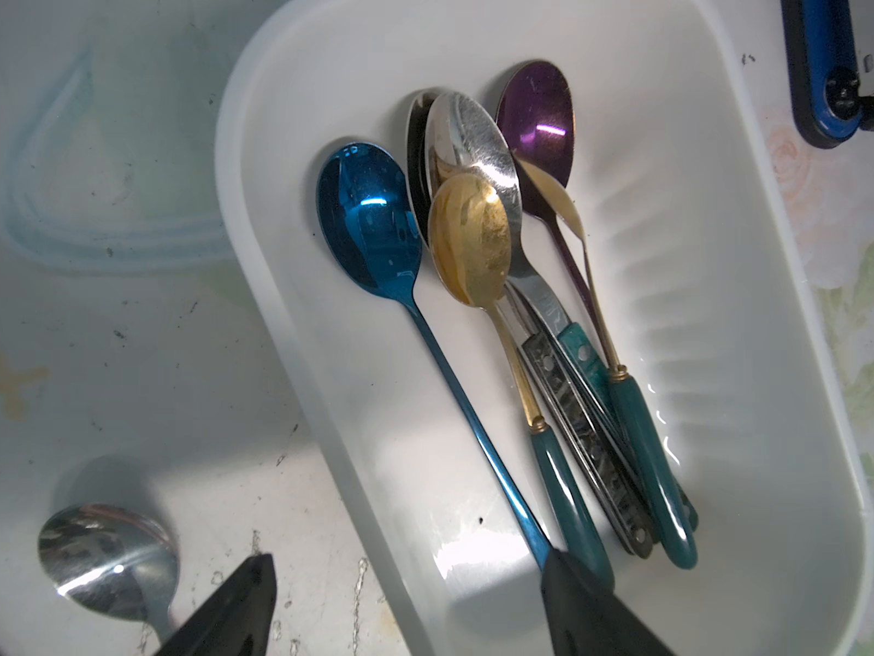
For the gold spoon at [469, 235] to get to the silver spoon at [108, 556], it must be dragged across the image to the left.
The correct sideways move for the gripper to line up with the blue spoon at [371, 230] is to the left.
